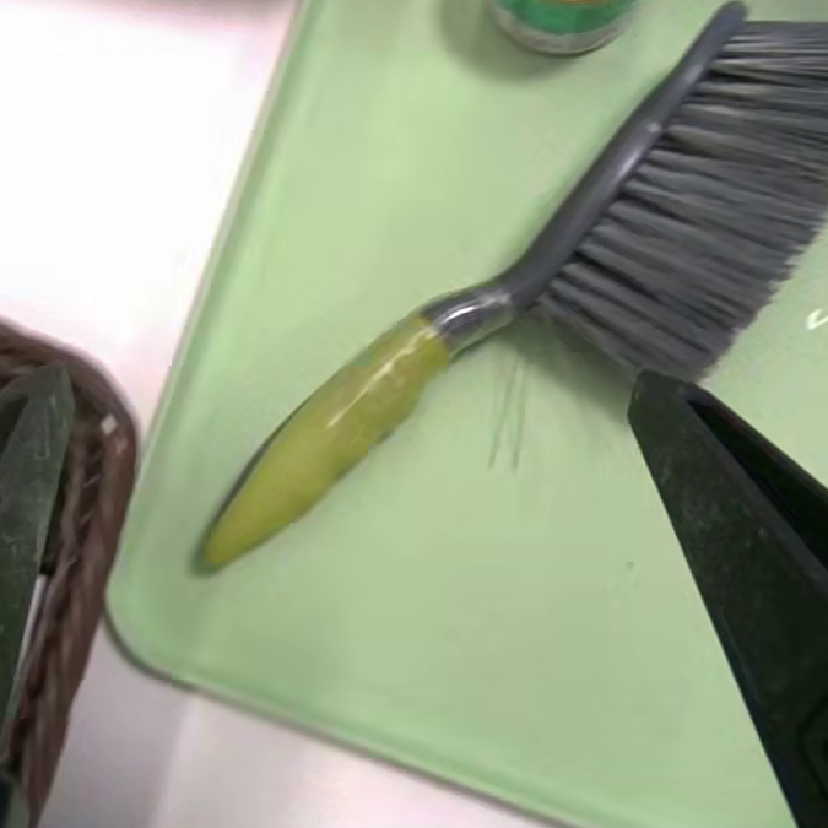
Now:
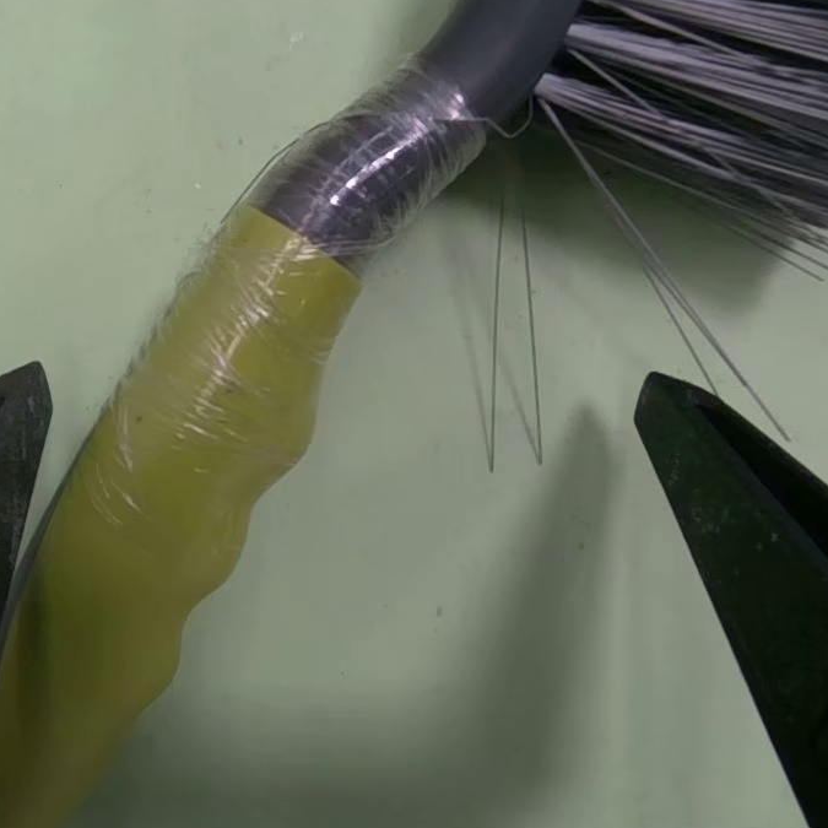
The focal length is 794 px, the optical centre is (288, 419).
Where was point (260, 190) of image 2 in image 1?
[419, 308]
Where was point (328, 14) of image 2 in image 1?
[470, 253]
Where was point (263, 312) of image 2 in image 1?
[410, 350]
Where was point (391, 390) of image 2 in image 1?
[453, 417]
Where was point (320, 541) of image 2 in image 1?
[401, 475]
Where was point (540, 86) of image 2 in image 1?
[544, 295]
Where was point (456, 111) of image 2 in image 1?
[505, 299]
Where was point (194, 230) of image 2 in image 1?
[386, 324]
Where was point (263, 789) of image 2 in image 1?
[338, 587]
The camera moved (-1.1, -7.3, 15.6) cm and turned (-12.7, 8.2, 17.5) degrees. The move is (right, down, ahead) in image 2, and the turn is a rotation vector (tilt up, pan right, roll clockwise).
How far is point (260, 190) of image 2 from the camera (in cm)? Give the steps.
Match in image 1: (419, 308)
Lens distortion: small
Without the rotation = (419, 308) rotated by (12.7, -8.2, -17.5) degrees = (241, 105)
Parallax in y = 105 - 190 = -85 px
Pixels from centre = 105 - 419 = -314 px
Depth = (focal length × move down - pixels from centre × move ahead) / parallax = (794 × (-7.3) - (-314) × 15.6) / (-85) = (-5796.2 - (-4898.4)) / (-85) = -897.8 / (-85) = 10.6 cm
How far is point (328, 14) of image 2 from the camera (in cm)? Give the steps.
Match in image 1: (470, 253)
Lens distortion: small
Without the rotation = (470, 253) rotated by (12.7, -8.2, -17.5) degrees = (275, 30)
Parallax in x = 275 - 328 = -53 px
Pixels from centre = 275 - 288 = -13 px
Depth = (focal length × move right - pixels from centre × move ahead) / parallax = (794 × (-1.1) - (-13) × 15.6) / (-53) = (-873.4 - (-202.8)) / (-53) = -670.6 / (-53) = 12.7 cm
